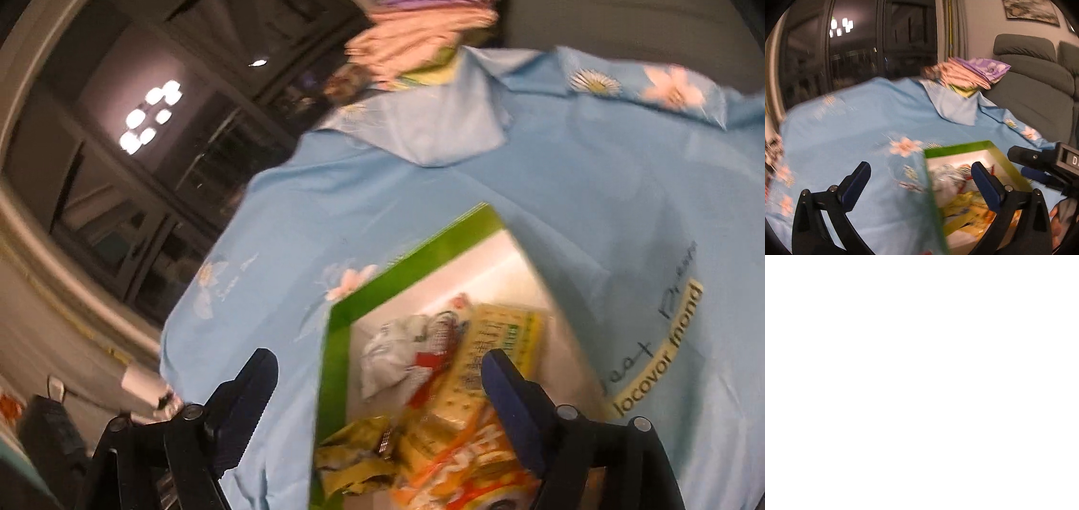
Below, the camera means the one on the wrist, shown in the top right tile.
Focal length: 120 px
Compute the depth of the green-rimmed box at 963,146 in camera coordinates. Use inches. A rough figure will do. Reply in plain English. -> Depth: 12 inches.
What's the straight distance from the blue cloth at 862,121 over to the green-rimmed box at 963,146? Use inches. A rough figure will do. Reply in plain English. -> I'd say 17 inches.
For the blue cloth at 862,121 and the surface at 951,88, which is farther from the camera? Reply in plain English. -> The more distant is the surface at 951,88.
From this vantage point, how far off is the surface at 958,135? Use inches. A rough figure will do. Reply in plain English. -> 18 inches.
Depth of the surface at 985,156 minus depth of the surface at 895,224? Use inches. A rough figure will do. Reply in plain English. -> 6 inches farther.
Measure the surface at 927,107 to the surface at 900,121, straight line. Use inches. A rough figure will do. Reply in plain English. -> Approximately 6 inches.
Next: the surface at 900,121 or the surface at 949,27, which is closer to the camera? Reply in plain English. -> That's the surface at 900,121.
Distance of the surface at 927,107 from the lens? Use inches. A rough figure will do. Reply in plain English. -> Roughly 23 inches from the viewpoint.
